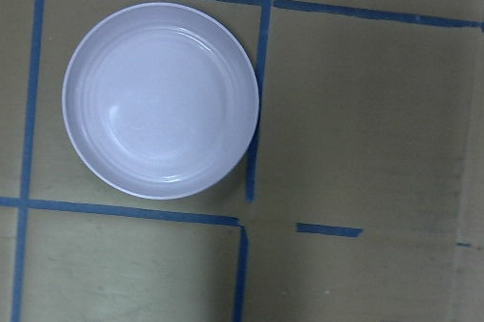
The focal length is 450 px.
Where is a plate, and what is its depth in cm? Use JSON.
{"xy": [160, 87], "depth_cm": 47.8}
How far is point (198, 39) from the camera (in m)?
0.47
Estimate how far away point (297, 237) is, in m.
0.50
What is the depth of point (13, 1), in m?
0.47
